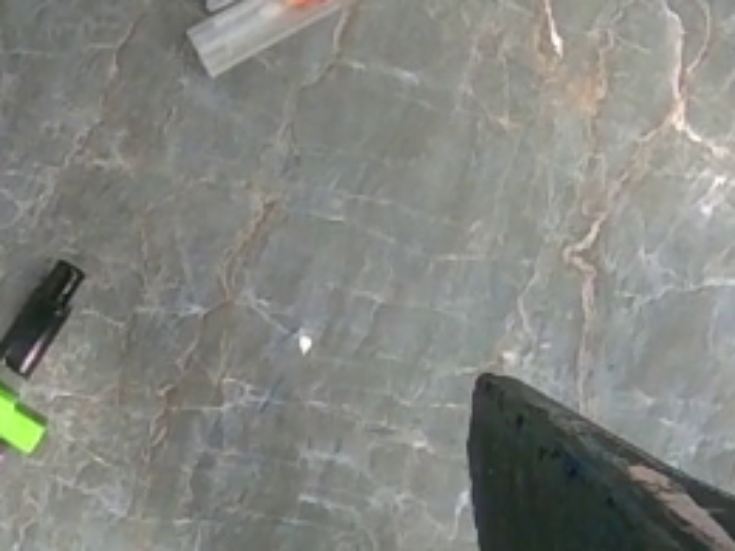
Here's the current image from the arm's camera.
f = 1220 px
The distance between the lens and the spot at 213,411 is 0.35 meters.
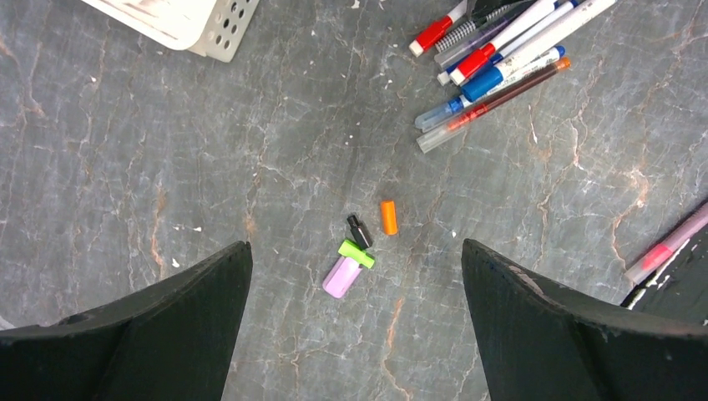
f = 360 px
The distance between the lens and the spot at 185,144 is 0.36 meters.
